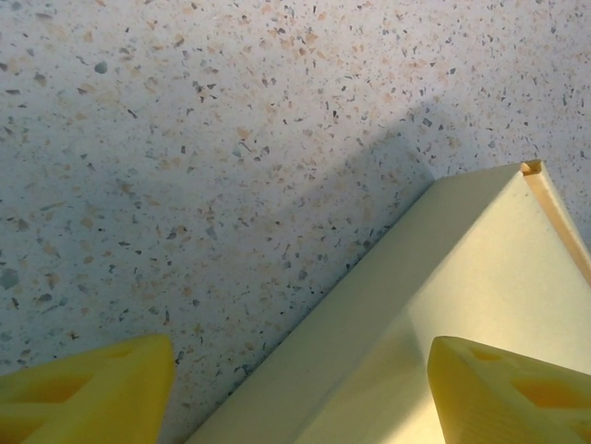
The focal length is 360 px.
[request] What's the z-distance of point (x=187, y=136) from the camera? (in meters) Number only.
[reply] 0.112
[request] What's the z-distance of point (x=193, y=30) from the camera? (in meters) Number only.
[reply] 0.113
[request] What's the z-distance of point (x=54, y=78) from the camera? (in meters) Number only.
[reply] 0.098
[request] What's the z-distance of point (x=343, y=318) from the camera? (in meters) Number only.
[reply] 0.112
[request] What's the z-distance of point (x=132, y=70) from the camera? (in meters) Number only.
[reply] 0.106
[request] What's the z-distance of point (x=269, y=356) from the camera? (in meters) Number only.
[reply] 0.123
